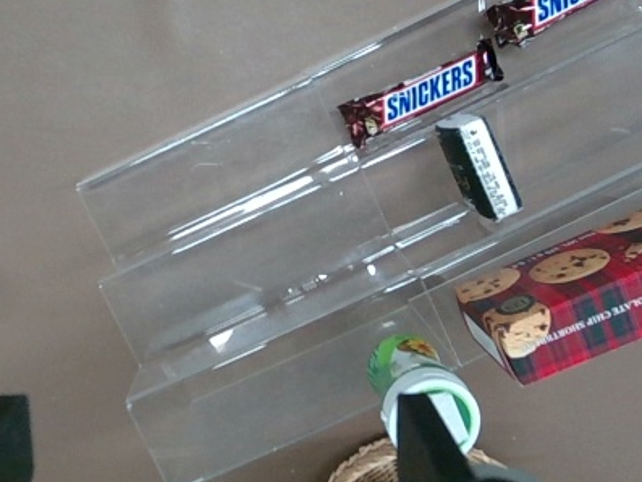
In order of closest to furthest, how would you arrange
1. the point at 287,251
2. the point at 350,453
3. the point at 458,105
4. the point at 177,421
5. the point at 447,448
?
1. the point at 447,448
2. the point at 177,421
3. the point at 458,105
4. the point at 287,251
5. the point at 350,453

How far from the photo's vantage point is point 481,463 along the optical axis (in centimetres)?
63.5

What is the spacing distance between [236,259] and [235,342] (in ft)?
0.24

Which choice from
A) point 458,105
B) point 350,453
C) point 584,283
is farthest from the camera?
point 350,453

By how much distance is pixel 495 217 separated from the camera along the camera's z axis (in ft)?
1.55

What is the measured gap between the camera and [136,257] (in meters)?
0.57

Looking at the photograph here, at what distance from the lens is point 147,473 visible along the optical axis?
619mm

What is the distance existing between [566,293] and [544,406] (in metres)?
0.27

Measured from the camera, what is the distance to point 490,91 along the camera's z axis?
0.54 meters

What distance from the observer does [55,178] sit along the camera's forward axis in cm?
55.2

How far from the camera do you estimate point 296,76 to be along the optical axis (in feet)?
1.81

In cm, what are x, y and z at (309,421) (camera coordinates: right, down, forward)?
(-0.9, 13.6, 50.3)

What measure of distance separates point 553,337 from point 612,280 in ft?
0.16

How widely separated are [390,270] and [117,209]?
0.25 meters

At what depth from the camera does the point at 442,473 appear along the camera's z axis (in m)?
0.11

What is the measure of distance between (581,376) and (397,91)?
328 millimetres

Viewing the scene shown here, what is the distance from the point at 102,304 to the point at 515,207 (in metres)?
0.36

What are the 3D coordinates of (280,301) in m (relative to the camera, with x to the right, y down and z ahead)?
(-0.037, 0.054, 0.584)

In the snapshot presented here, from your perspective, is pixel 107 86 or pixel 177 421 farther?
pixel 107 86

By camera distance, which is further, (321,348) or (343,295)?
(343,295)

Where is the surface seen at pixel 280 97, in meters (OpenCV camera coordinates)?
(-0.035, -0.125, 0.553)

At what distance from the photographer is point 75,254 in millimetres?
568

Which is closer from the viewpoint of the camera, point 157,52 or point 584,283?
point 584,283
